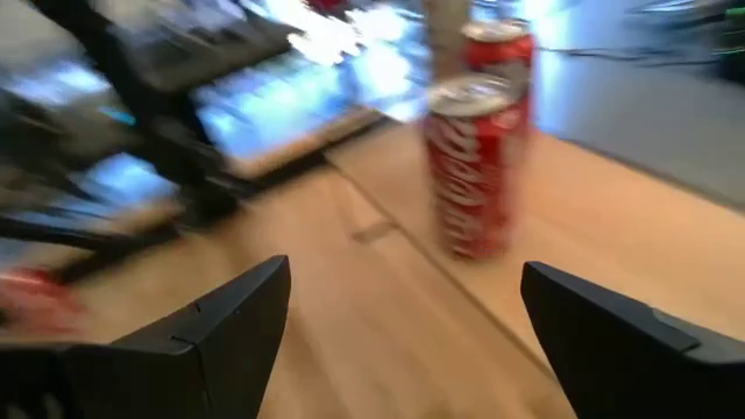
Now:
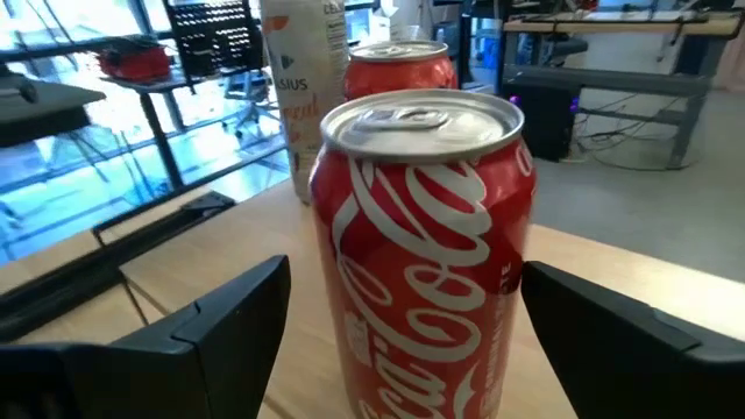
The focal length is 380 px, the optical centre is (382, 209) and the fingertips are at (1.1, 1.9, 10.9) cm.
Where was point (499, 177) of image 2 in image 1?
[485, 126]
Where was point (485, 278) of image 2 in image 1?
[480, 168]
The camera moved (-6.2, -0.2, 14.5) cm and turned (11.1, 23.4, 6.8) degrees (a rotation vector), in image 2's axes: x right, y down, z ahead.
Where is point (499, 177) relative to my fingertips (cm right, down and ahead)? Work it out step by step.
Same point in image 1: (485, 126)
Lens distortion: small
With the camera's turn undone = (485, 126) rotated by (-11.1, -23.4, -6.8) degrees = (321, 201)
Disparity in x = 321 - 499 = -178 px
Pixels from centre = 321 - 382 = -61 px
Depth = (focal length × move right - pixels from centre × move ahead) / disparity = (380 × (-6.2) - (-61) × 14.5) / (-178) = (-2356 - (-884.5)) / (-178) = -1471.5 / (-178) = 8.3 cm
Right of the camera = (x - centre x) × depth / focal length = (499 - 382) × 8.3 / 380 = 2.6 cm
Down from the camera = (y - centre y) × depth / focal length = (177 - 209) × 8.3 / 380 = -0.7 cm
Offset = (right, down, depth) - fingertips = (2.6, -0.7, 8.3) - (1.1, 1.9, 10.9) = (1.5, -2.6, -2.6) cm
Would the fingertips close on that exact spot? no
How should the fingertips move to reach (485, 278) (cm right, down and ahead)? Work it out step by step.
Same point in image 1: (480, 168)
Lens distortion: small
With the camera's turn undone = (480, 168) rotated by (-11.1, -23.4, -6.8) degrees = (321, 241)
Disparity in x = 321 - 485 = -164 px
Pixels from centre = 321 - 382 = -61 px
Depth = (focal length × move right - pixels from centre × move ahead) / disparity = (380 × (-6.2) - (-61) × 14.5) / (-164) = (-2356 - (-884.5)) / (-164) = -1471.5 / (-164) = 9.0 cm
Right of the camera = (x - centre x) × depth / focal length = (485 - 382) × 9.0 / 380 = 2.4 cm
Down from the camera = (y - centre y) × depth / focal length = (278 - 209) × 9.0 / 380 = 1.6 cm
Offset = (right, down, depth) - fingertips = (2.4, 1.6, 9.0) - (1.1, 1.9, 10.9) = (1.3, -0.3, -1.9) cm
Would the fingertips close on that exact spot? yes
